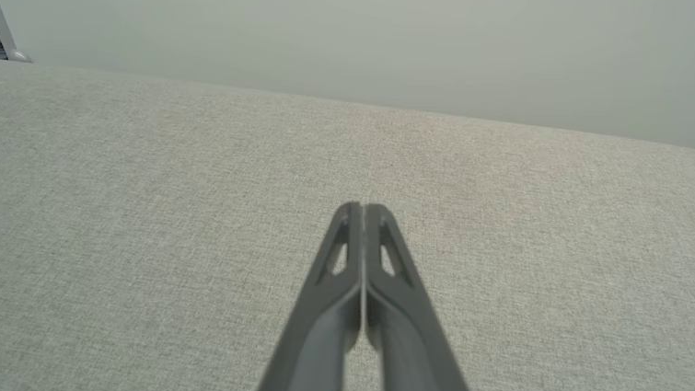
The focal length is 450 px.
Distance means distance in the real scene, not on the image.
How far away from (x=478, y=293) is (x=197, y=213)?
0.612 feet

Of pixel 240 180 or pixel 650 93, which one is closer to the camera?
pixel 240 180

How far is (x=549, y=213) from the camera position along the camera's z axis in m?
0.332

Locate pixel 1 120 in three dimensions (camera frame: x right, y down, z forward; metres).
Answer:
(-0.296, -0.064, 0.377)

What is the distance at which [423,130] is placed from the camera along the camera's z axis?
1.399 feet

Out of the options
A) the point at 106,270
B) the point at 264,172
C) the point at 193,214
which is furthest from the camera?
the point at 264,172

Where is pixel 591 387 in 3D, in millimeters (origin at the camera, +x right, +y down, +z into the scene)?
(124, 98, 232)

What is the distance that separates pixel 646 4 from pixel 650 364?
19.20 inches

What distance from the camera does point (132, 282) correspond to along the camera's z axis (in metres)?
0.260

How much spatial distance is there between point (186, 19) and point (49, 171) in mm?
423

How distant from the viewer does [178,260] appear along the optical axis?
0.897ft

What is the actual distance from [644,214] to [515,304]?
0.157 metres

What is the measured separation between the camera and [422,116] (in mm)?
459

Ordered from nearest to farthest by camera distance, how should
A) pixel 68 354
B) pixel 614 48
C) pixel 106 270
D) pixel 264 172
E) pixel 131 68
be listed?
pixel 68 354 → pixel 106 270 → pixel 264 172 → pixel 614 48 → pixel 131 68

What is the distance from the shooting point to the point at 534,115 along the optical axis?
0.665 metres

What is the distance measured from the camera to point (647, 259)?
30.4 cm

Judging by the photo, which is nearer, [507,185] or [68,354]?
[68,354]

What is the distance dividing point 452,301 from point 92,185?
0.843ft

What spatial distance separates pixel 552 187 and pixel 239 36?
19.95 inches

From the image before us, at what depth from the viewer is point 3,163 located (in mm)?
333

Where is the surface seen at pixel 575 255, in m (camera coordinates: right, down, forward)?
(0.151, 0.040, 0.300)

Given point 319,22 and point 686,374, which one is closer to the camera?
point 686,374

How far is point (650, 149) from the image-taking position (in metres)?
0.433
